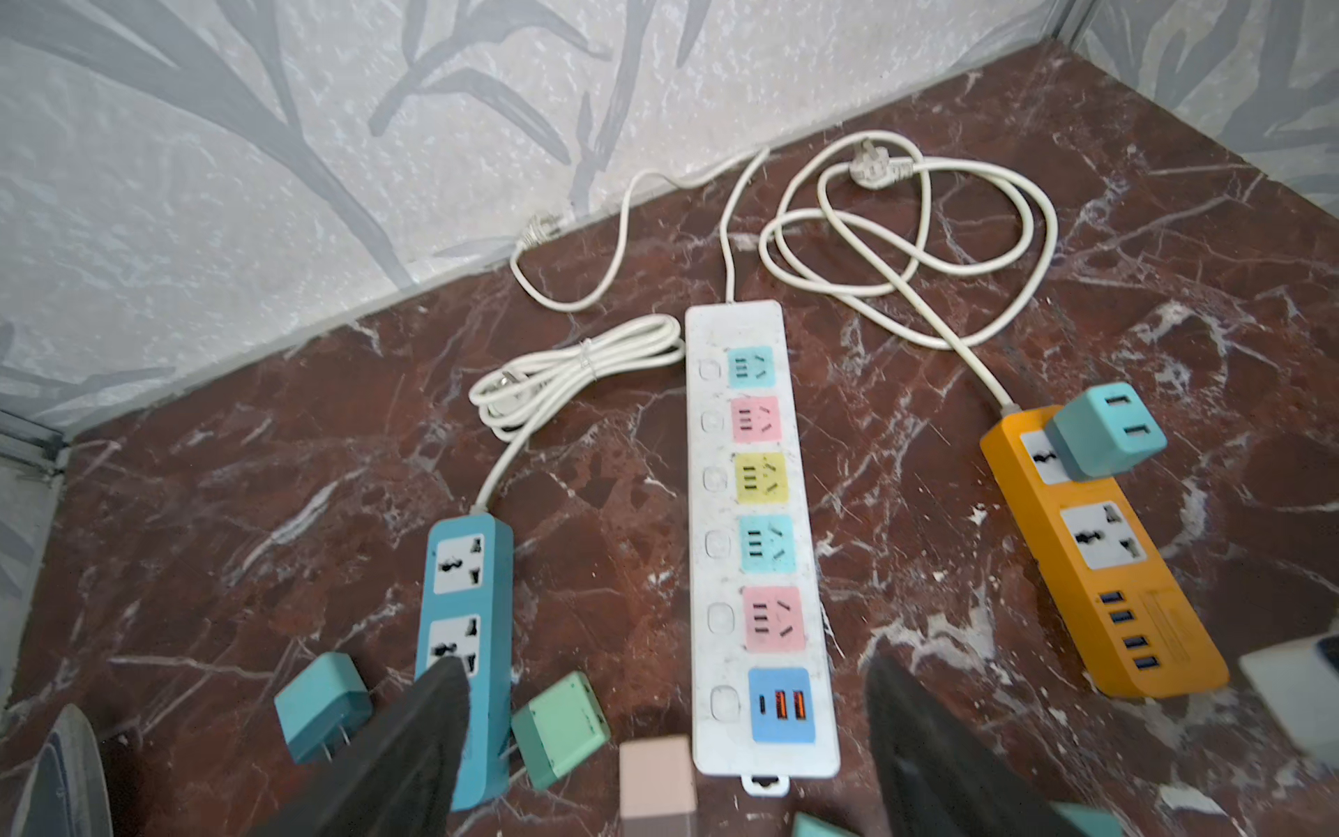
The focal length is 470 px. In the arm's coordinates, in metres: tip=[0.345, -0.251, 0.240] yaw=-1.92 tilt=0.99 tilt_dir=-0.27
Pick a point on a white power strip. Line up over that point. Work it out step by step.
White power strip: at (764, 725)
Going straight down, the gripper lands at: (705, 699)
Gap right in the image ≈ 0.032 m
Gap up in the image ≈ -0.013 m
Image right, in the arm's axes = (cos(yaw), sin(yaw)) = (cos(-1.92), sin(-1.92)) = (-0.342, -0.940)
Image up, in the arm's axes = (-sin(yaw), cos(yaw)) = (0.940, -0.342)
Move = gap right × image right + gap up × image up = 0.032 × (-0.342, -0.940) + (-0.013) × (0.940, -0.342) = (-0.023, -0.026) m
Goal = tip + move = (0.345, -0.251) + (-0.023, -0.026) = (0.322, -0.277) m
Length of the move = √((-0.023)² + (-0.026)²) = 0.035 m
Lined up to begin with (within 0.02 m)? 0.035 ≥ 0.02, so no
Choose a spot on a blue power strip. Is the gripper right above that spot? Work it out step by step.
Blue power strip: at (467, 579)
Going straight down, the gripper lands at: (705, 699)
Gap right in the image ≈ -0.157 m
Gap up in the image ≈ 0.068 m
Image right, in the arm's axes = (cos(yaw), sin(yaw)) = (cos(-1.92), sin(-1.92)) = (-0.342, -0.940)
Image up, in the arm's axes = (-sin(yaw), cos(yaw)) = (0.940, -0.342)
Move = gap right × image right + gap up × image up = -0.157 × (-0.342, -0.940) + 0.068 × (0.940, -0.342) = (0.118, 0.124) m
Goal = tip + move = (0.345, -0.251) + (0.118, 0.124) = (0.463, -0.127) m
Length of the move = √(0.118² + 0.124²) = 0.171 m
Lined up (within 0.02 m)? 0.171 ≥ 0.02, so no
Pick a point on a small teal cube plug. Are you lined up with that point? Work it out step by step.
Small teal cube plug: at (323, 704)
Going straight down, the gripper lands at: (705, 699)
Gap right in the image ≈ -0.241 m
Gap up in the image ≈ 0.001 m
Image right, in the arm's axes = (cos(yaw), sin(yaw)) = (cos(-1.92), sin(-1.92)) = (-0.342, -0.940)
Image up, in the arm's axes = (-sin(yaw), cos(yaw)) = (0.940, -0.342)
Move = gap right × image right + gap up × image up = -0.241 × (-0.342, -0.940) + 0.001 × (0.940, -0.342) = (0.083, 0.226) m
Goal = tip + move = (0.345, -0.251) + (0.083, 0.226) = (0.428, -0.025) m
Length of the move = √(0.083² + 0.226²) = 0.241 m
Lined up (within 0.02 m)? 0.241 ≥ 0.02, so no
